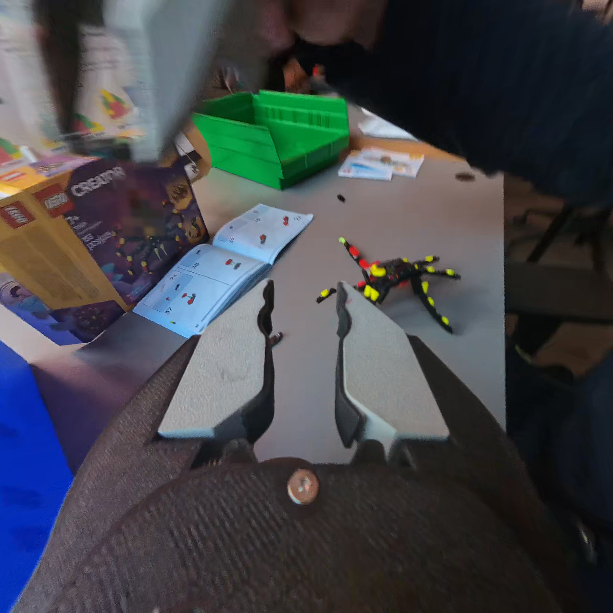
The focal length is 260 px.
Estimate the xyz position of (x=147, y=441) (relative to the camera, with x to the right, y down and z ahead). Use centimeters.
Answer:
(-3.8, 3.2, 6.1)

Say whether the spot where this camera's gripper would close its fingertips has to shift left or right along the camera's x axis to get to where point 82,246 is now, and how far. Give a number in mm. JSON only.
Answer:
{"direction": "left", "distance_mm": 202}

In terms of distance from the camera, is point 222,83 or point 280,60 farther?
point 222,83

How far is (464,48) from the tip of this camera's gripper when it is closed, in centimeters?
18.3

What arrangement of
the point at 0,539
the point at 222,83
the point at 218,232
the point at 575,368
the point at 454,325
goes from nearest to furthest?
the point at 0,539, the point at 454,325, the point at 218,232, the point at 222,83, the point at 575,368

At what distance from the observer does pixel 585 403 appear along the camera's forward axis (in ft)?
0.670

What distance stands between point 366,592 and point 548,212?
2.158 meters

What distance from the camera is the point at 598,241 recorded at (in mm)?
1353

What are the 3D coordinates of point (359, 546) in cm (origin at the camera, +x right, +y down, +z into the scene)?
(0.9, 4.0, 4.3)

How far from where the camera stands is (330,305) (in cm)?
28.6

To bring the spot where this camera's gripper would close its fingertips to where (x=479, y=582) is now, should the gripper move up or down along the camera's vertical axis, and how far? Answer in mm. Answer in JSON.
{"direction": "down", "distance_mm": 57}

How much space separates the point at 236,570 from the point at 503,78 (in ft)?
0.922

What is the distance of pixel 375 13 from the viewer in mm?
151

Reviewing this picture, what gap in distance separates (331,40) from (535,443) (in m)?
0.335

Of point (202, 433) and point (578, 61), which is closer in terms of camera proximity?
point (202, 433)

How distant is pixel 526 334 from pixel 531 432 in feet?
0.739

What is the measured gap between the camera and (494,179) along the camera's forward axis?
1.529 ft

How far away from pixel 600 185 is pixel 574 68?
3.99 inches

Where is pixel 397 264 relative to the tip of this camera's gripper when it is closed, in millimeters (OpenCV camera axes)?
(83, -23, 82)

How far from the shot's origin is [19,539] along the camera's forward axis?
0.345ft

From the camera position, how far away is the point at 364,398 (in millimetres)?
71

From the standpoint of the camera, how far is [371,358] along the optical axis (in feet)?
0.275

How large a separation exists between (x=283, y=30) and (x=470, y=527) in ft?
0.659

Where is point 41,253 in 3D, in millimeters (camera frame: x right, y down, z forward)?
(-215, -43, 209)

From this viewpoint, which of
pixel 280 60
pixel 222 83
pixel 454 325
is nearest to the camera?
pixel 280 60

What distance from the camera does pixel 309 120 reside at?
56.4 centimetres

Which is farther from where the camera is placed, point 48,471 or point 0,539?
point 48,471
